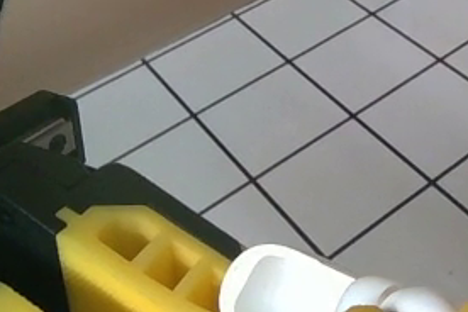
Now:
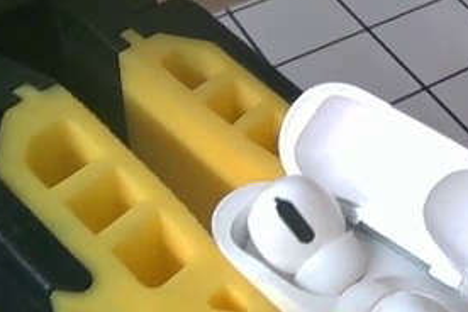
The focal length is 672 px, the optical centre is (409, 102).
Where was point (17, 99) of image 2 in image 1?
moved
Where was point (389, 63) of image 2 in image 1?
[314, 94]
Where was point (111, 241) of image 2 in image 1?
moved
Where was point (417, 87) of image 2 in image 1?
[345, 116]
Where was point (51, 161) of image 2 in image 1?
moved
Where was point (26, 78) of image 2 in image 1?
moved
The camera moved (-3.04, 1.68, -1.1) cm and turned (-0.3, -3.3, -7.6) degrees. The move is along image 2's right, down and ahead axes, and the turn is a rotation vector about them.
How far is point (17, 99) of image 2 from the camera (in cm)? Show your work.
In image 1: it moved, so can't triangulate
Depth by eye ≈ 11.4 cm
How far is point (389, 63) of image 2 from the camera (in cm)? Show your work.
In image 1: (314, 94)
Lens distortion: small
Without the rotation = (314, 94) rotated by (0.3, 3.3, 7.6) degrees = (355, 81)
Disparity in x = 355 - 389 = -34 px
Pixels from centre = 355 - 409 = -54 px
Depth = (focal length * move right - pixels from centre * move ahead) / disparity = (672 * (-3.04) - (-54) * (-1.1)) / (-34) = (-2042.88 - 59.4) / (-34) = -2102.28 / (-34) = 61.8 cm
